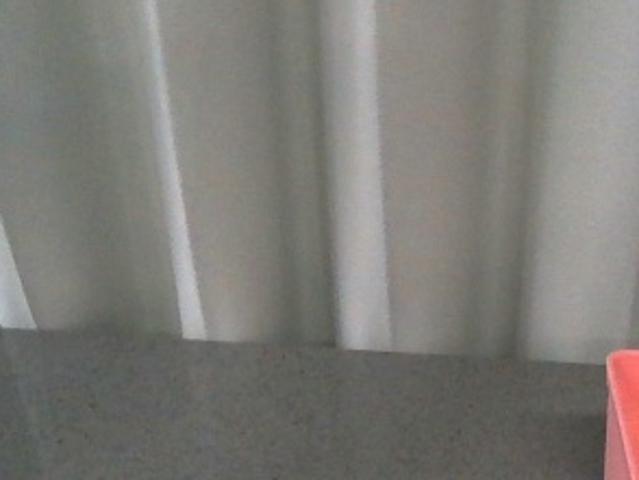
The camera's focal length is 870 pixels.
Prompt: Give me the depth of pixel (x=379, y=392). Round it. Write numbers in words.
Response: sixty-five centimetres

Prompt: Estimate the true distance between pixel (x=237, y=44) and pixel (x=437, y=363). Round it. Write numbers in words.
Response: twenty-nine centimetres

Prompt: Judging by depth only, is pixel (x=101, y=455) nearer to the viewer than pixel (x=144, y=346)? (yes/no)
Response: yes

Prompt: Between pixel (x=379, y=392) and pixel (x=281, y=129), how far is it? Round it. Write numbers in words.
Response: twenty-two centimetres

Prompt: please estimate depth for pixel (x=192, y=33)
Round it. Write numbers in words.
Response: sixty-four centimetres

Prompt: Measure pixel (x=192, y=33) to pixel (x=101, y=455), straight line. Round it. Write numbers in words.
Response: thirty centimetres

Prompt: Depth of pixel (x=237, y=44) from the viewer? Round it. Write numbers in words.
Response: sixty-six centimetres

